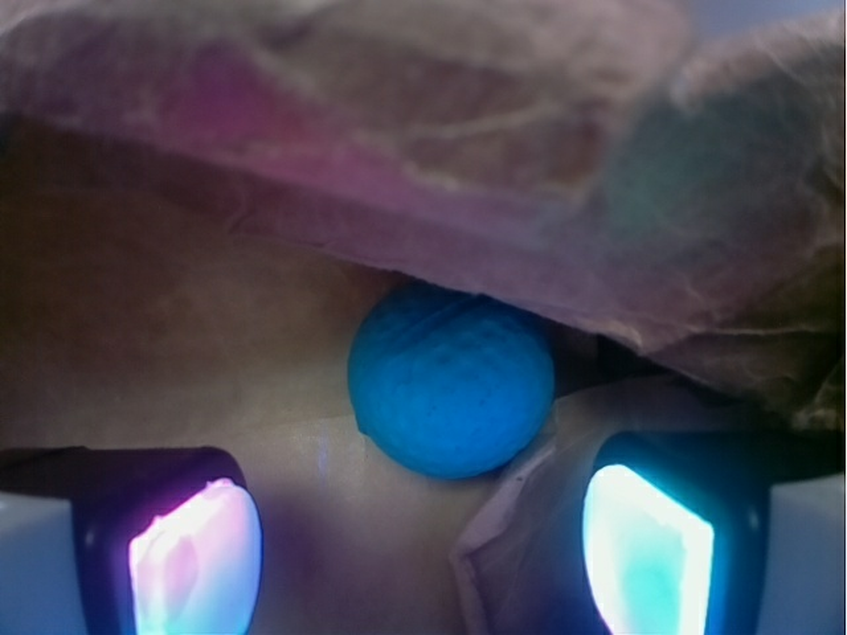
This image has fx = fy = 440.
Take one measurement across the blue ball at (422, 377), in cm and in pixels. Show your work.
True size ≈ 3.9 cm
Edge pixels: (350, 359), (549, 409)
Size in pixels = sqrt((549 - 350)^2 + (409 - 359)^2) = 205 px
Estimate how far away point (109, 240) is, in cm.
8.1
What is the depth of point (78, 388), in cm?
9.9
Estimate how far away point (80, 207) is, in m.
0.074
